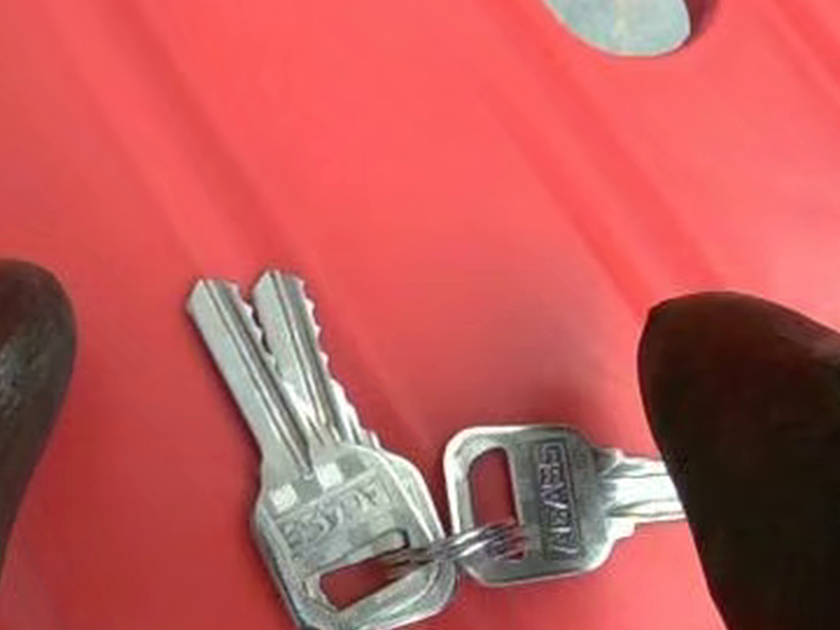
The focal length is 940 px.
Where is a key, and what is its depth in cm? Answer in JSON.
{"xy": [582, 498], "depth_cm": 10.8}
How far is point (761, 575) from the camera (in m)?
0.076
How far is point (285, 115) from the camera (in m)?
0.123
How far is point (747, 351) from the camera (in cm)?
8.2
